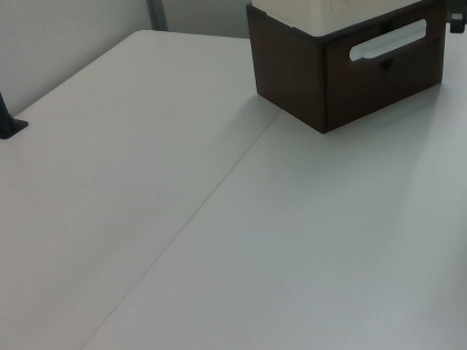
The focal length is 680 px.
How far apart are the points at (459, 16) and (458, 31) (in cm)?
3.0
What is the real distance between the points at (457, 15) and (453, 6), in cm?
3.3
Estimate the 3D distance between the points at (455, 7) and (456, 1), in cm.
2.4
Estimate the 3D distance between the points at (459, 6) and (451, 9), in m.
0.012
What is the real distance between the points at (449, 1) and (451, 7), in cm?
2.3
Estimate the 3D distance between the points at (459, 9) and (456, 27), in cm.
4.2
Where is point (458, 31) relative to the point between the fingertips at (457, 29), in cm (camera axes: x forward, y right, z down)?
-0.6, 0.0, 0.5
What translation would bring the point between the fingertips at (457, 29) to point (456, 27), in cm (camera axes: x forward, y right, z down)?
-1.6, -0.5, 0.1
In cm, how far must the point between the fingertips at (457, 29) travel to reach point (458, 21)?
2.5
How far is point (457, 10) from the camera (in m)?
1.020
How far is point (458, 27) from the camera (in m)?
1.052
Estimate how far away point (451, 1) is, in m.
0.994
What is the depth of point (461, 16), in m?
1.039
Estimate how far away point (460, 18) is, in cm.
104.2
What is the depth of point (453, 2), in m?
0.997
